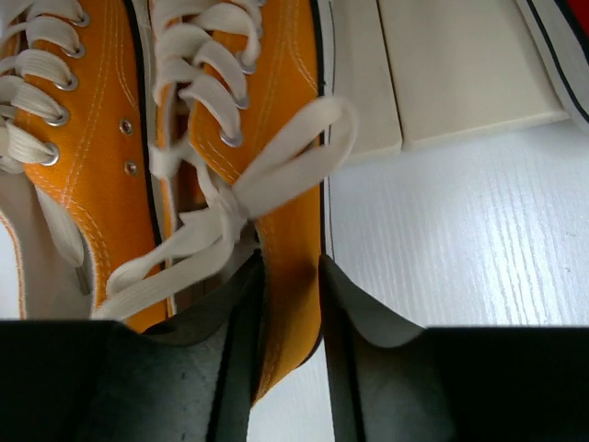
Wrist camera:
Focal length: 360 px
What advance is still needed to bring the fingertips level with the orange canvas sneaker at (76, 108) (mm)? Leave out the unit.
46
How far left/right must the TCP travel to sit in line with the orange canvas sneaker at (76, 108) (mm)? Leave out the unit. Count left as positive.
86
